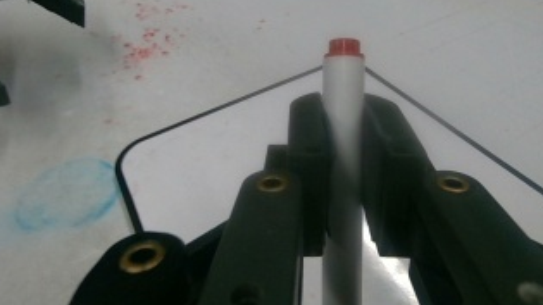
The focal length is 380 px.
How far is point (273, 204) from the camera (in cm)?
6.6
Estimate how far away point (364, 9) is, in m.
0.33
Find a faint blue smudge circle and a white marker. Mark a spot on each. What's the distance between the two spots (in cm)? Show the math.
Faint blue smudge circle: pixel (69, 197), depth ≈ 18.2 cm
White marker: pixel (343, 59), depth ≈ 9.1 cm
Gap in the image plane ≈ 13.7 cm
Depth gap = 18.2 − 9.1 = 9.1 cm
Straight-line distance = √(gap in the image plane² + depth gap²) = √(13.7² + 9.1²) = 16.4 cm
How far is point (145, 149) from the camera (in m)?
0.20
